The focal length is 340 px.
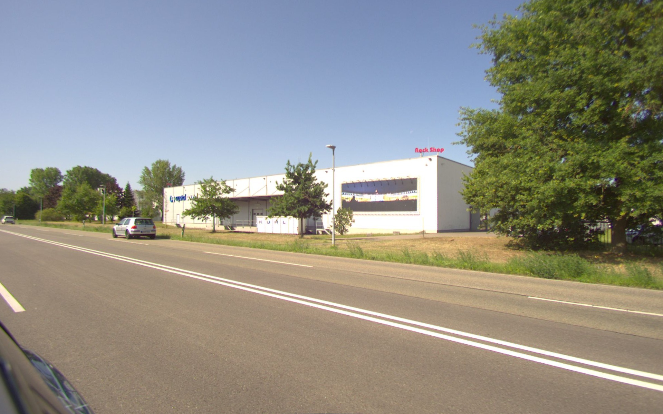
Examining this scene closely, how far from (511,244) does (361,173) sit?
85.4 feet

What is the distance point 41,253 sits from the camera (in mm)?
13460

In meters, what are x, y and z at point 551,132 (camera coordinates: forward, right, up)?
(13.75, 8.98, 2.85)

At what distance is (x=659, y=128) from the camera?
11.8 metres

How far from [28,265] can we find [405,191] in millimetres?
36052

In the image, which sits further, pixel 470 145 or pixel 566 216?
pixel 470 145

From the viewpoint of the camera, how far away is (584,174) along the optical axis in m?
12.6

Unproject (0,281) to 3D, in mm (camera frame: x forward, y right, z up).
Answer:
(7769, -7351, -1654)

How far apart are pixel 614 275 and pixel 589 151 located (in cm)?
581

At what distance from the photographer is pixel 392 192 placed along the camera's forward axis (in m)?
42.5

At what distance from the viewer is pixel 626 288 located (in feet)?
25.2

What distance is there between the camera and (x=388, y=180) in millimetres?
42812

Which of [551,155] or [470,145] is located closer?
[551,155]

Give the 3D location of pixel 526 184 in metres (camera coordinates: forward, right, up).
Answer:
(12.60, 7.33, 0.78)

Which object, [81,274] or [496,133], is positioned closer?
[81,274]

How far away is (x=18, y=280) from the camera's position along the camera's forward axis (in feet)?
25.7

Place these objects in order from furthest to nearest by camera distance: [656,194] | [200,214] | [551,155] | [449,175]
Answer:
[449,175] → [200,214] → [551,155] → [656,194]

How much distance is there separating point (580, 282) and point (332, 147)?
12408 mm

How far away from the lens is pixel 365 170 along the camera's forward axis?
148ft

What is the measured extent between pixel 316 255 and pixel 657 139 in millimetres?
12604

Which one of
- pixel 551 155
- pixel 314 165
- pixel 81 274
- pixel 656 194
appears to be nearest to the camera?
pixel 81 274

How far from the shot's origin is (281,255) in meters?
14.6

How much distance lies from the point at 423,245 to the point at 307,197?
9.78 metres
